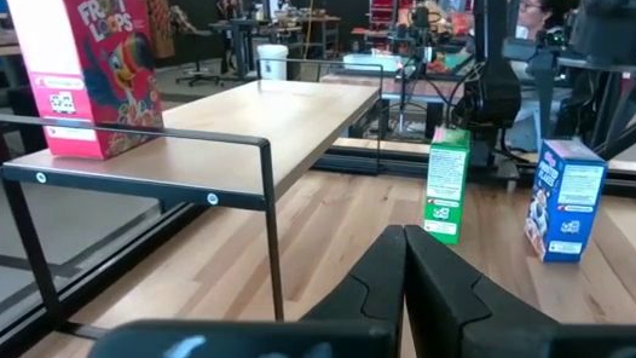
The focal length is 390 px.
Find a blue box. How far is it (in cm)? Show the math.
Position in the image: (571, 168)
Edge pixels: (552, 262), (577, 142)
Size in pixels = √((577 − 552)² + (262 − 142)²) = 123 px
Actual size ≈ 13.6 cm
Depth = focal length × actual size / size in pixels = 390 × 13.6 / 123 = 43.1 cm
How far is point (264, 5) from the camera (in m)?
4.339
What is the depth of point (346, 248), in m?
0.453
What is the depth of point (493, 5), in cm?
56.2
